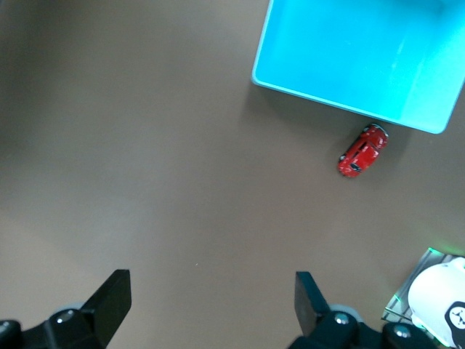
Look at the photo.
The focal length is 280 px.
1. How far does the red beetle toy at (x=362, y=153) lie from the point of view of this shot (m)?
0.451 m
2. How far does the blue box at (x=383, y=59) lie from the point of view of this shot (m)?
0.452 m
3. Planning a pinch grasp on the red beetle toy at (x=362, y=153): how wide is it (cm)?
4.1 cm
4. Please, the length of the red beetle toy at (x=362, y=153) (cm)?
9.7 cm
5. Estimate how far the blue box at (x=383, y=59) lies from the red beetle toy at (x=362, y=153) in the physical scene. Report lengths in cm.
15.5 cm
